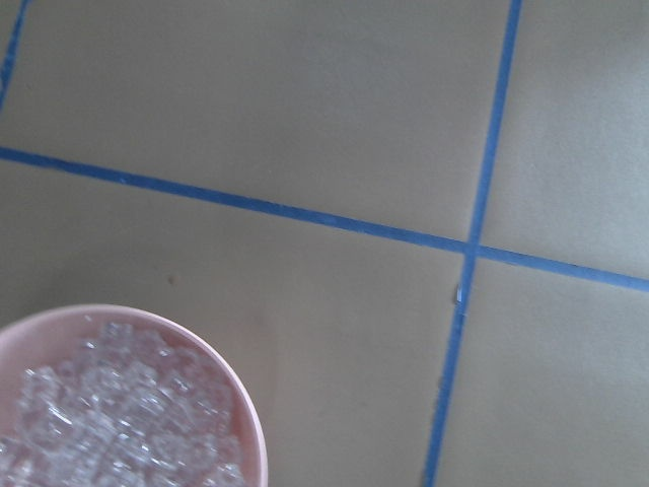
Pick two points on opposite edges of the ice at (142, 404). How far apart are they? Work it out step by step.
Actual size ≈ 14.4 cm
Edge pixels: (17, 404), (232, 404)
Size in pixels = 232 − 17 = 215 px
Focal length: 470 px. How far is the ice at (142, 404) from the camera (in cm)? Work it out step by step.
Distance = focal length × actual size / size in pixels = 470 × 14.4 / 215 = 31.5 cm
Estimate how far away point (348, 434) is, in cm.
36.9
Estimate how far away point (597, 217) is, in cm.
39.9
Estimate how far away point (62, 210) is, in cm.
37.1
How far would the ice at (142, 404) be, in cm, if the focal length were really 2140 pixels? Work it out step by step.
Distance = focal length × actual size / size in pixels = 2140 × 14.4 / 215 = 143.3 cm
